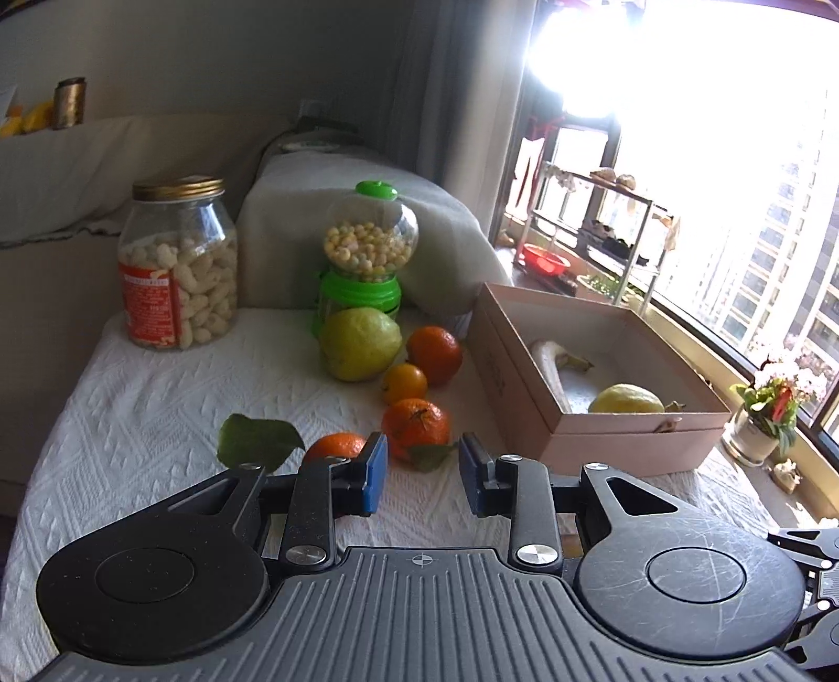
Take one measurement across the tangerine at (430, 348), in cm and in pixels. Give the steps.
True size: about 4.7 cm
Endpoints: (415, 331), (454, 374)
Size in pixels = sqrt((454 - 415)^2 + (374 - 331)^2) = 58 px
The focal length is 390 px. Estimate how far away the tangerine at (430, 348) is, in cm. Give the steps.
Distance from the camera = focal length * true size / size in pixels = 390 * 4.7 / 58 = 31.6 cm
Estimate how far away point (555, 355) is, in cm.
35.8
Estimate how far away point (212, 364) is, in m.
0.292
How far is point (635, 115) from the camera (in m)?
1.979
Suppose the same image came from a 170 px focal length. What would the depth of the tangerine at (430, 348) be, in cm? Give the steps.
Distance from the camera = focal length * true size / size in pixels = 170 * 4.7 / 58 = 13.8 cm
